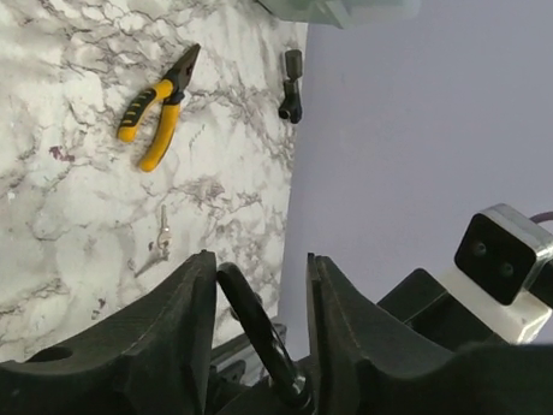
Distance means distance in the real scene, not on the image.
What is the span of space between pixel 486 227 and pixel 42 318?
0.299 metres

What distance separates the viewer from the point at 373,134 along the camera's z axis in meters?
0.873

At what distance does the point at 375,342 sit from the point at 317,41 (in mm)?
910

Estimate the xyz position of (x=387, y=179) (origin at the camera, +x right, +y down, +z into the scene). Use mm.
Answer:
(204, -51, 860)

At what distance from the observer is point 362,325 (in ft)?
0.286

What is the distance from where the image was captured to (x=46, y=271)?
0.334 m

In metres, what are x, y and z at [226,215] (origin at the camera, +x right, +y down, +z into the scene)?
(-0.065, 0.011, 0.621)

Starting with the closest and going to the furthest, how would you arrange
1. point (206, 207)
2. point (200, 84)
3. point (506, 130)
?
1. point (200, 84)
2. point (206, 207)
3. point (506, 130)

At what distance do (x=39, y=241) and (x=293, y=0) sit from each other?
0.446 m

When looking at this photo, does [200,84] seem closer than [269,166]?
Yes

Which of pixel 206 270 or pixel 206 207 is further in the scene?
pixel 206 207

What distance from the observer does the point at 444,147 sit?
2.732 feet

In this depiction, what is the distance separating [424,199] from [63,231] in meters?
0.649

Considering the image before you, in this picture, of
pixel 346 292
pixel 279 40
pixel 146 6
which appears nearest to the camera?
pixel 346 292

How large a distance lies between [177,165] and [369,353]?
43.9cm

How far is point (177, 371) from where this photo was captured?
99mm

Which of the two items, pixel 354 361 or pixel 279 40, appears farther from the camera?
pixel 279 40

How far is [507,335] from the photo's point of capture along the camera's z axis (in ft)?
0.809

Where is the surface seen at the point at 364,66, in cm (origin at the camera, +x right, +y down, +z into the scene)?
(16.7, -26.6, 88.6)

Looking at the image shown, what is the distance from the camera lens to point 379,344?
0.077 meters

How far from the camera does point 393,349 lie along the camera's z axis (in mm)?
74

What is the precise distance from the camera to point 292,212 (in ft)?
2.989

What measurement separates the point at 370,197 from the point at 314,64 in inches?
11.17
